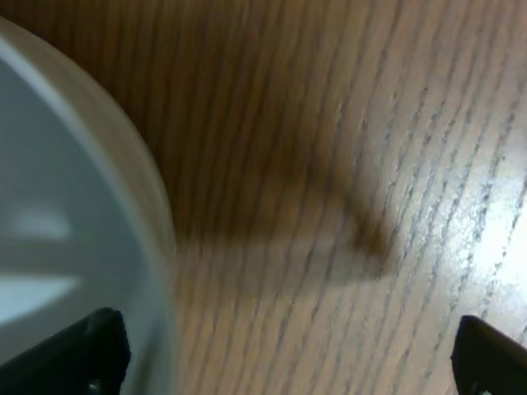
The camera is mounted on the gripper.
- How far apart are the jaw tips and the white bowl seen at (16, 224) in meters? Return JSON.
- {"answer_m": 0.070}
